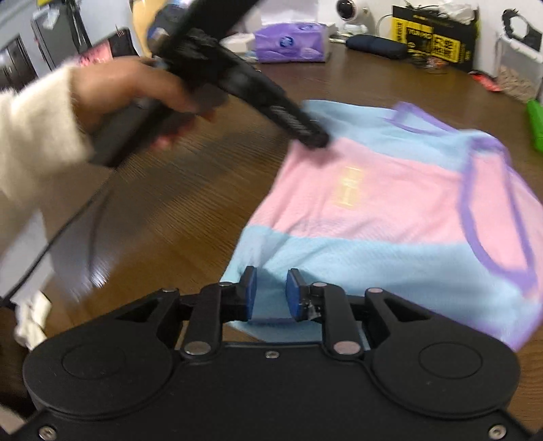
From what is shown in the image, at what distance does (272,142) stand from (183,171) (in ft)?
0.36

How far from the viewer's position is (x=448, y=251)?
15.8 cm

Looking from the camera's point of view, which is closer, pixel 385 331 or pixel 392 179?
pixel 385 331

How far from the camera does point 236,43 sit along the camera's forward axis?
0.53 m

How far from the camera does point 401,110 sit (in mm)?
269

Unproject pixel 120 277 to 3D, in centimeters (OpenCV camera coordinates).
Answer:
(-14.6, 6.2, 20.7)

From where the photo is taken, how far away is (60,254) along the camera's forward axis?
0.24 meters

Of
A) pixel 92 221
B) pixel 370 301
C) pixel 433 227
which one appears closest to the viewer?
pixel 370 301

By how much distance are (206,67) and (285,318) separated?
16.6 cm

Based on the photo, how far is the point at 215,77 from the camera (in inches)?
5.81

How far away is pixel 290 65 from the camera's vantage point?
1.401ft

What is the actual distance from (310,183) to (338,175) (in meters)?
0.03

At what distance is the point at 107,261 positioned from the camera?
22.2cm

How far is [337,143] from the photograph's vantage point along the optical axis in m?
0.25

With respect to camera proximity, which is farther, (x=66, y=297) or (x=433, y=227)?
(x=66, y=297)

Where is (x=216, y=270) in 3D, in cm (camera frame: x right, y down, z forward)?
(-4.4, 4.5, 19.6)

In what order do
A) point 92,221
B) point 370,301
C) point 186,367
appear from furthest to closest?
point 92,221 → point 370,301 → point 186,367

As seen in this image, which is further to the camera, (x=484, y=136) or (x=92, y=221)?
(x=92, y=221)

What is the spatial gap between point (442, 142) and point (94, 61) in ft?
2.38

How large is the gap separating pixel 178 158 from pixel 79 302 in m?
0.21

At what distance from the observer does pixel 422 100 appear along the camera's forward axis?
297mm

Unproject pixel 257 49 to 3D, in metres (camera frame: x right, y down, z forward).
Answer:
(-0.029, -0.321, 0.418)

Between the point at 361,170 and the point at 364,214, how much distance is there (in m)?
0.05
